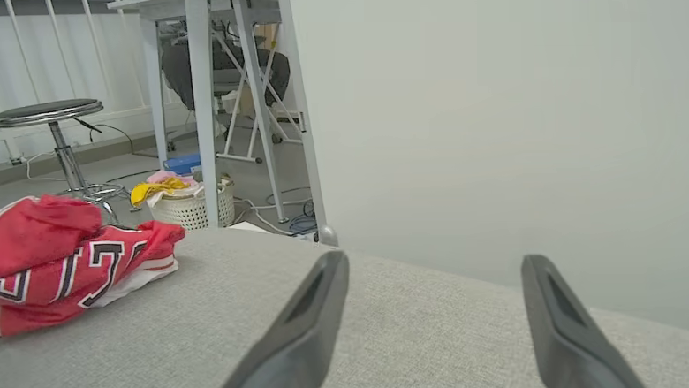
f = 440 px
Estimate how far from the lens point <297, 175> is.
About 217.3 centimetres.

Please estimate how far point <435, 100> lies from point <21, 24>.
About 291.0 centimetres.

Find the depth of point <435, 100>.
About 58.8 centimetres.

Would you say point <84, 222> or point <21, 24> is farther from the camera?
Point <21, 24>.

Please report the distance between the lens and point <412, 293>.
About 35.3 centimetres.

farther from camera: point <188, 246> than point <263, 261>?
Yes.

